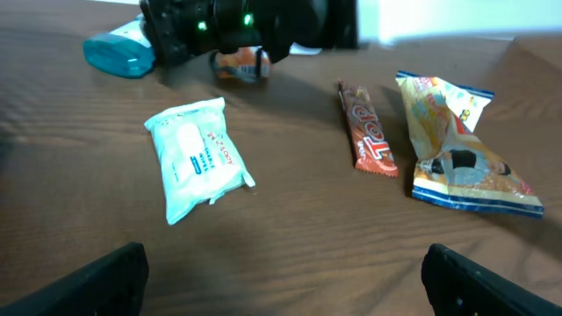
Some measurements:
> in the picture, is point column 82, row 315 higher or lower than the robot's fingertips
lower
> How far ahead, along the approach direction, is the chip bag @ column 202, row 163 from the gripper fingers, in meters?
0.150
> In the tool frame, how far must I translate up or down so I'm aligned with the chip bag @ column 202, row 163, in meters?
0.041 down
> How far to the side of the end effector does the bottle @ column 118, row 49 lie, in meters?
0.198 to the left
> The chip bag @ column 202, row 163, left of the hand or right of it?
left
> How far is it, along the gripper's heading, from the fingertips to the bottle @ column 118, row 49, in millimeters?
291
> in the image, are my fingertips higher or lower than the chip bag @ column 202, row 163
lower
